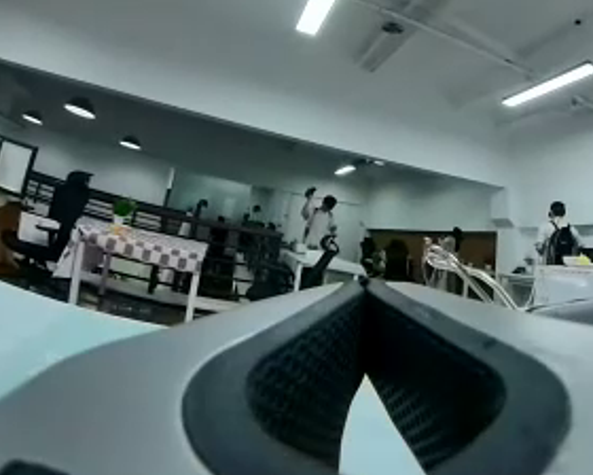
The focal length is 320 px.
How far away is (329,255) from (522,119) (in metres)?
3.770

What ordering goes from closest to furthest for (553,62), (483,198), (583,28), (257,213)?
(583,28)
(553,62)
(483,198)
(257,213)

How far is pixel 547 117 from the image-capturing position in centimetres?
349.5

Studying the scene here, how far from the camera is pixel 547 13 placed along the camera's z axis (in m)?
1.932

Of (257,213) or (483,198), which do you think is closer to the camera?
(483,198)

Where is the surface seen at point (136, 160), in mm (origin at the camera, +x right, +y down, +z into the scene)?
(-2815, -1192, 5343)

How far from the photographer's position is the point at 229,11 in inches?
125.34

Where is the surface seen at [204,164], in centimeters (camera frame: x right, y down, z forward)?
(-160.6, -118.7, 542.6)

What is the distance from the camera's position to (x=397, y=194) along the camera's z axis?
529.4 centimetres

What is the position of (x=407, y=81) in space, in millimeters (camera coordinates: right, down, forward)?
(1499, -2069, 3784)

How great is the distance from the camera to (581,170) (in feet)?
10.206

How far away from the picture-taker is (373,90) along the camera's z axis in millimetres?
3703

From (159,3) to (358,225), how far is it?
444.0 cm

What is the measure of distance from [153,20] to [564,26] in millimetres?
4613

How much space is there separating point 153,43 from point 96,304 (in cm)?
274.5

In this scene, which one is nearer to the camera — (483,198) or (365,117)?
(365,117)

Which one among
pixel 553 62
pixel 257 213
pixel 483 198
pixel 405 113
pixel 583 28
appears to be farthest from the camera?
pixel 257 213

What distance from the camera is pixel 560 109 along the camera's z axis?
315.6 cm

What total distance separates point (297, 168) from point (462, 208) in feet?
9.602

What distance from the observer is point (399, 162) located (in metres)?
3.850

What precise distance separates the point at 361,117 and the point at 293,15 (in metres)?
1.524

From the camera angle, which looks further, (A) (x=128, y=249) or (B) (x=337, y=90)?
(B) (x=337, y=90)

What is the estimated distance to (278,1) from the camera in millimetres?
2942
